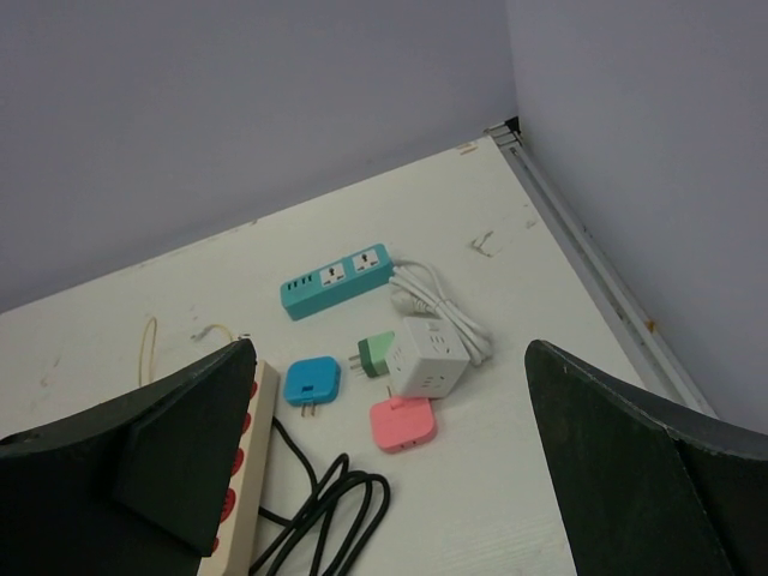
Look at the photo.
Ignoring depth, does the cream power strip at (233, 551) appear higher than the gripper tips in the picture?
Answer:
no
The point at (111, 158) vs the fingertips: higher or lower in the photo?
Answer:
higher
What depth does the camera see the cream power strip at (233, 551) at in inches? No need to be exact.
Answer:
16
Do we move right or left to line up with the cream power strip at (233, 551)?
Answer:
left
